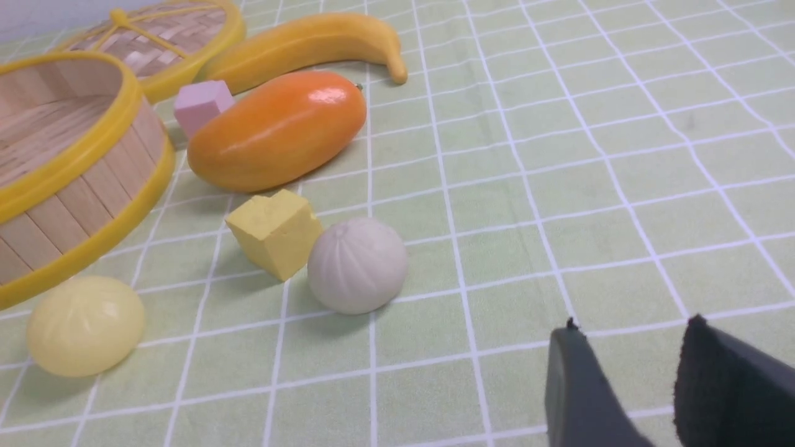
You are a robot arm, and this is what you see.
For the yellow bun located at (87, 317) to come early in a sideways sweep across the picture, which side should the sweep start on, left or right?
(a) left
(b) right
(a)
If the yellow bun located at (87, 317) and the off-white bun located at (357, 266) exchange spots in this image, where does the yellow bun located at (87, 317) sit relative to the off-white bun located at (357, 266), left or right?
(a) right
(b) left
(a)
